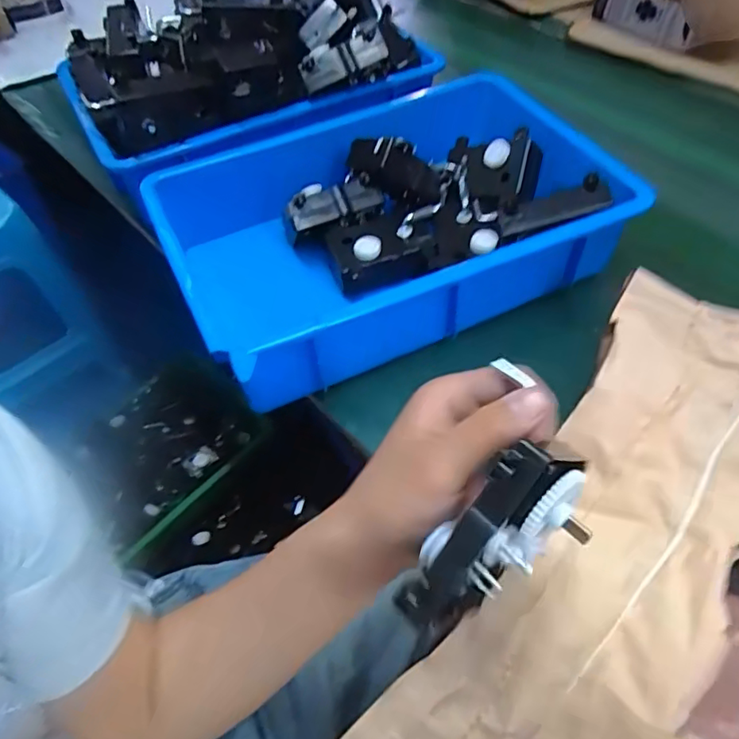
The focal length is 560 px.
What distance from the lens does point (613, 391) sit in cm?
38.2

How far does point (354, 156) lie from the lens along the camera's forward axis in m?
0.585

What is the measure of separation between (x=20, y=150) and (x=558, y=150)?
58.01 inches

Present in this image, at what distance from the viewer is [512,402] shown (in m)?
0.260

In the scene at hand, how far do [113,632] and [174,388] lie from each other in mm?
837

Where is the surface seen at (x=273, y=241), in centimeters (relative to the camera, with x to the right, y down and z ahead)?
(-10.7, -14.3, 62.8)

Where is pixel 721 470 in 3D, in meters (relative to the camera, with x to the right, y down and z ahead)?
(0.242, 0.070, 0.386)

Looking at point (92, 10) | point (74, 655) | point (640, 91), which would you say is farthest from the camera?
point (92, 10)

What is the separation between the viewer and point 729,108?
0.779m

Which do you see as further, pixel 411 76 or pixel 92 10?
pixel 92 10

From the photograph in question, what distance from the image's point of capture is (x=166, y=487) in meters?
1.045

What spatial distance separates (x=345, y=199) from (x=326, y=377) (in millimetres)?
210

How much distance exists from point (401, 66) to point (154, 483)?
814 mm

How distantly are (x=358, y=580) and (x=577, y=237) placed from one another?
1.122ft

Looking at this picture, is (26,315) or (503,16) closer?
(503,16)

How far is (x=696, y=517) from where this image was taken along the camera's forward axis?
377mm

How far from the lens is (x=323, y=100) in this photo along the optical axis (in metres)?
0.646

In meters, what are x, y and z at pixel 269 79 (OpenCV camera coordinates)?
(-0.115, -0.335, 0.650)

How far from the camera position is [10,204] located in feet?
3.998

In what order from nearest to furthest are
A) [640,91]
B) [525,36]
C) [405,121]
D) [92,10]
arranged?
[405,121] → [640,91] → [525,36] → [92,10]

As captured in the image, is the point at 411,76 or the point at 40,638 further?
the point at 411,76

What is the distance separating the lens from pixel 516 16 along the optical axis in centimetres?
100.6

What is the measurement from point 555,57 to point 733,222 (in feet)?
1.466
